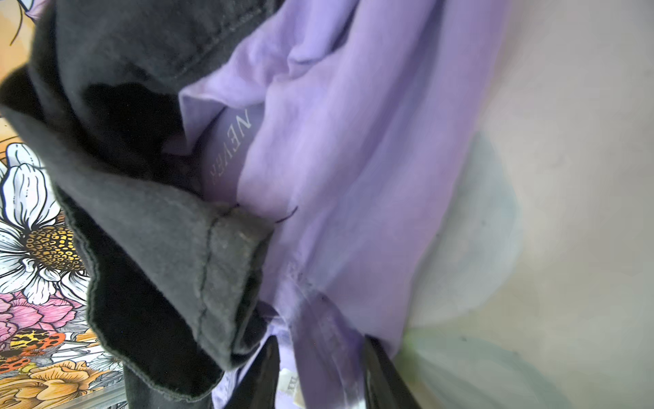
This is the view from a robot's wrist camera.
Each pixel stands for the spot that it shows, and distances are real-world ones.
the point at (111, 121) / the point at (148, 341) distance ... 0.120 meters
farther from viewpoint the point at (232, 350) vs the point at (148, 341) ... The point at (148, 341)
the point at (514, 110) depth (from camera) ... 0.062 meters
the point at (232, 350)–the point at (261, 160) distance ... 0.060 meters
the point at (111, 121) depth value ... 0.091 meters
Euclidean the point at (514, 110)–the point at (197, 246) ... 0.095 meters
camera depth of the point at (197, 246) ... 0.066 meters
